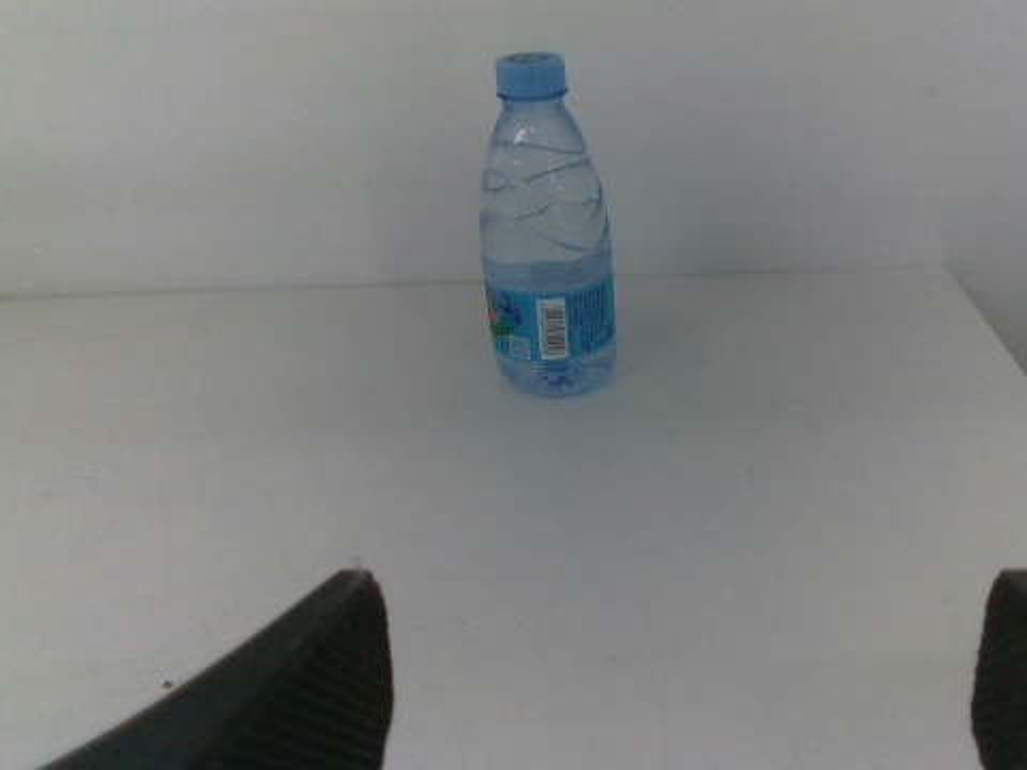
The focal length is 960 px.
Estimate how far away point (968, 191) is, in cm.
61.6
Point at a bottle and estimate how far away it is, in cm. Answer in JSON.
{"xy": [544, 223], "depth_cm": 46.2}
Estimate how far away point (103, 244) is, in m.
0.622
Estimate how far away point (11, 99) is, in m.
0.574
